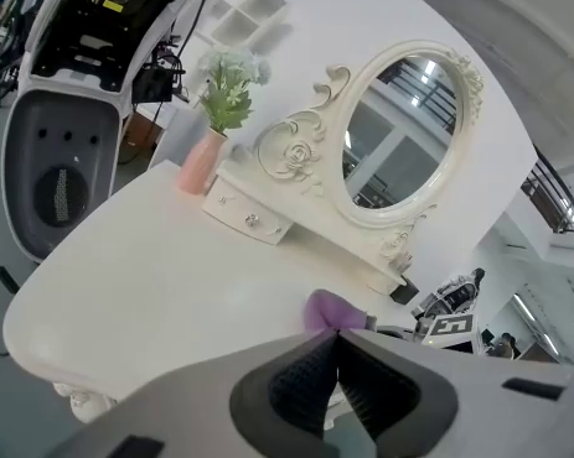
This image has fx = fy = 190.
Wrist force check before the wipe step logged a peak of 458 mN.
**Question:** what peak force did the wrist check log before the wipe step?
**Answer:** 458 mN

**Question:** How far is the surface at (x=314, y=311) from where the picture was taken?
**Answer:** The depth is 0.279 m.

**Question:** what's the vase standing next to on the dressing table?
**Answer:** the small drawer unit

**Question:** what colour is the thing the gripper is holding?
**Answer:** It's purple.

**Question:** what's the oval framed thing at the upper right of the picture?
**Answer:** a mirror

